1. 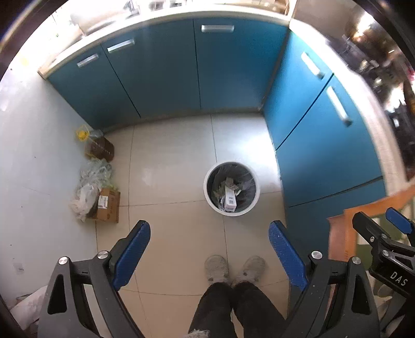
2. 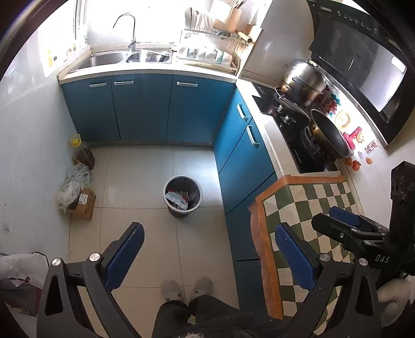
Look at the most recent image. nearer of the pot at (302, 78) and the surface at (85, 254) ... The pot at (302, 78)
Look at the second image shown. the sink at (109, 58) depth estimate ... 784 mm
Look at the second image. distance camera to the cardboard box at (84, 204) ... 819 mm
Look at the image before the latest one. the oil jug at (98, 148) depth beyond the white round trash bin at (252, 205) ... 195 mm
